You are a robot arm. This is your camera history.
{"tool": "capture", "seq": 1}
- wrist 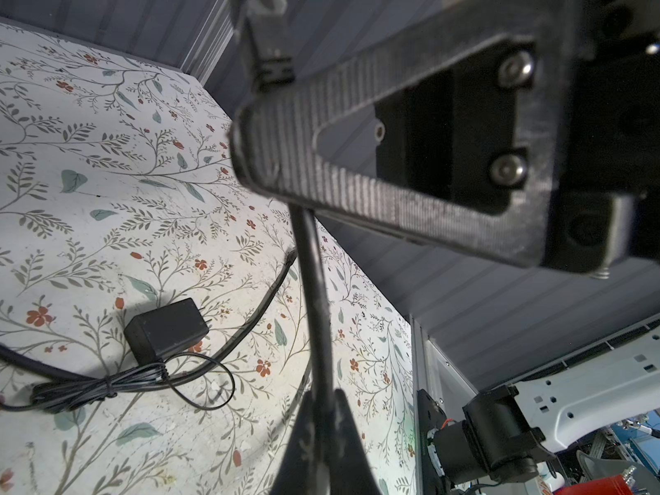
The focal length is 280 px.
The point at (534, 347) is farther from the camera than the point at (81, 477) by 494mm.
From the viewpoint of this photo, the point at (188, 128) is 451mm away.
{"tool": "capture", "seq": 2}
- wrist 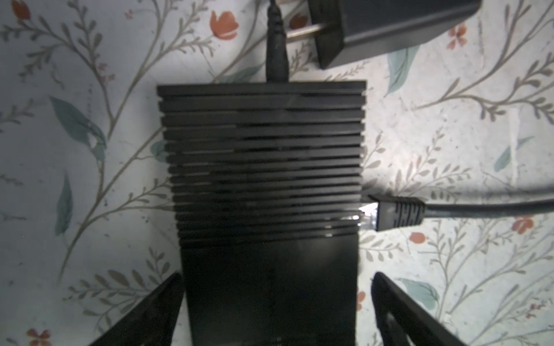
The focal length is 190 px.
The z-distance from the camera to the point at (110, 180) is 87mm.
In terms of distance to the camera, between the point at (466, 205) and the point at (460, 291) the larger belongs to the point at (460, 291).
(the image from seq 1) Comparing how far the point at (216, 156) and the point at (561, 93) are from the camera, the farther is the point at (216, 156).
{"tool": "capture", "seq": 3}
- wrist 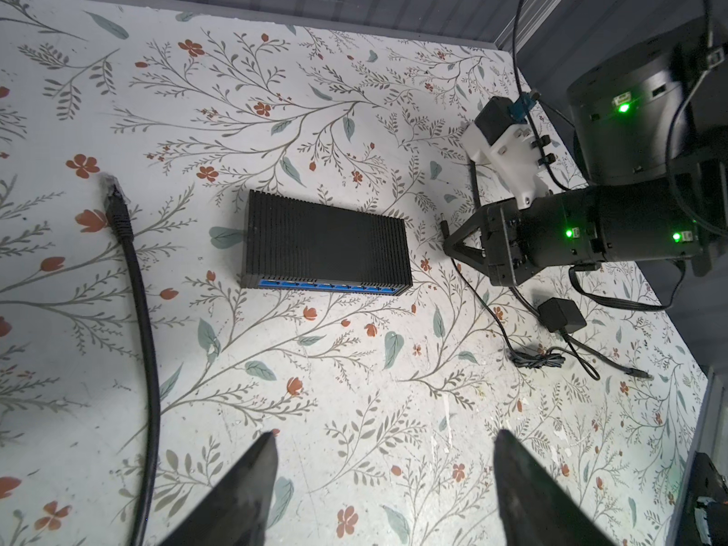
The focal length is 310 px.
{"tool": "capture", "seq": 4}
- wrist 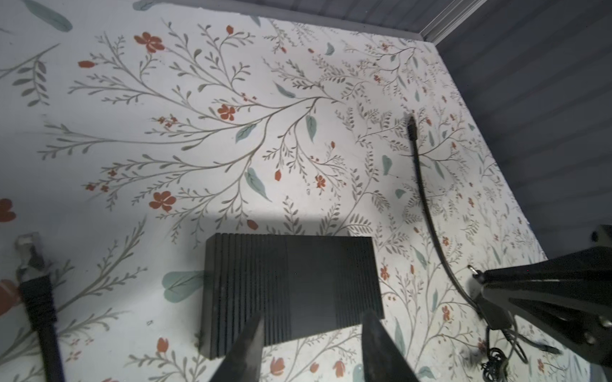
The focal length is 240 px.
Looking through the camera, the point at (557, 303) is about 161mm away.
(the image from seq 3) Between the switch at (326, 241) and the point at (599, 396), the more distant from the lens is the point at (599, 396).
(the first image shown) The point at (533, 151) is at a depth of 69mm.
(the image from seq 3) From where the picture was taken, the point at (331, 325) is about 261mm away.
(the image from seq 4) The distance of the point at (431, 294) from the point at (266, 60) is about 314mm.
